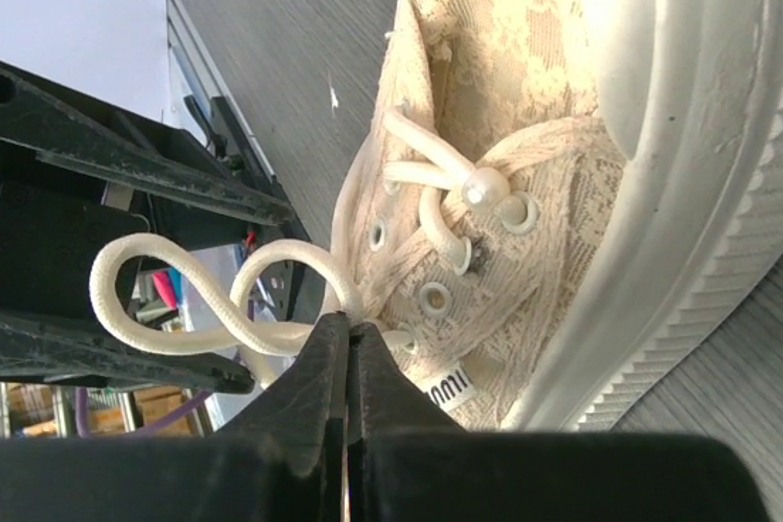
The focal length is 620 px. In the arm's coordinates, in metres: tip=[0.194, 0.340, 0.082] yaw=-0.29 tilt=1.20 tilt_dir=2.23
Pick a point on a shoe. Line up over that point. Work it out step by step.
Shoe: pixel (626, 73)
Going straight down, the gripper lands at: (349, 333)
Gap right in the picture ≈ 0.053 m
Gap up in the picture ≈ 0.061 m
Picture right, in the arm's axes = (cos(yaw), sin(yaw)) = (cos(-0.29), sin(-0.29)) = (0.958, -0.286)
Picture up, in the arm's axes = (-sin(yaw), cos(yaw)) = (0.286, 0.958)
Move = gap right × picture right + gap up × picture up = 0.053 × (0.958, -0.286) + 0.061 × (0.286, 0.958) = (0.068, 0.043) m
New position = tip + move = (0.194, 0.340) + (0.068, 0.043) = (0.262, 0.383) m
Distance to move = √(0.068² + 0.043²) = 0.080 m
Lined up before moving (within 0.02 m)? 0.080 ≥ 0.02, so no
